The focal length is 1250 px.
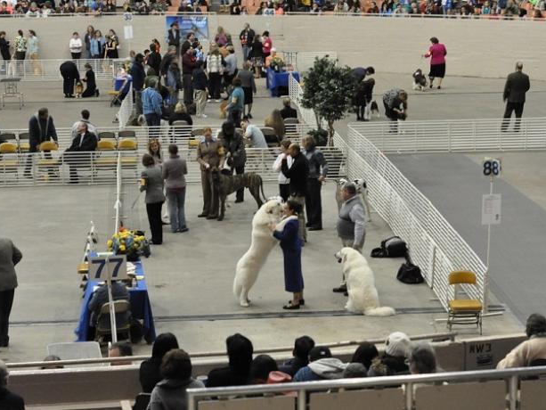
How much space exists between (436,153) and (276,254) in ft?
27.6

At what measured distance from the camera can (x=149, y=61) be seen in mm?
33304

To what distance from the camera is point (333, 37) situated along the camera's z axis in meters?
38.9

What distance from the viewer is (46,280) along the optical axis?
17.2 m

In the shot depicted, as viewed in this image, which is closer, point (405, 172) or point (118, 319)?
point (118, 319)

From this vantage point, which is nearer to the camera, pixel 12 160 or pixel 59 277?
pixel 59 277

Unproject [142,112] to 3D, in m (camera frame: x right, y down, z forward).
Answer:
(-2.93, -2.08, 28.18)

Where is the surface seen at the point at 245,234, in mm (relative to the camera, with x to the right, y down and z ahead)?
(-430, 465, 19468)

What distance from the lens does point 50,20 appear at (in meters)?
39.2

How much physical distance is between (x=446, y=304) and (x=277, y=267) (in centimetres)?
294

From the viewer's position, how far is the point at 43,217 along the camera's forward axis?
20.8 meters

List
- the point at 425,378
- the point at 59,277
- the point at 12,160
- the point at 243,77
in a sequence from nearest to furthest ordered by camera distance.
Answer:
the point at 425,378, the point at 59,277, the point at 12,160, the point at 243,77

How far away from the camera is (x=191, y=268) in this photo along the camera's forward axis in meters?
17.7

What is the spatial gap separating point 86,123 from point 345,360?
1331 cm

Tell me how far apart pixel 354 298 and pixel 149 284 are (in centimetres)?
304

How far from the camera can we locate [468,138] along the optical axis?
2620cm

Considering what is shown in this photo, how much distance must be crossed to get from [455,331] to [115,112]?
17.7 meters

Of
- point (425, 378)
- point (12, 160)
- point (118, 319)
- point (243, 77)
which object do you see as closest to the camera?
point (425, 378)

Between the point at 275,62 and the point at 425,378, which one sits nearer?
the point at 425,378

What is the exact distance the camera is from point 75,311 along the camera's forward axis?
15806 millimetres

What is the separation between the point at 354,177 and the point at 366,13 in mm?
17357

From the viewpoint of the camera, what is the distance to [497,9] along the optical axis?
124ft

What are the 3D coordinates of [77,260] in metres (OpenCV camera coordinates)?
(-2.83, 0.81, 18.13)
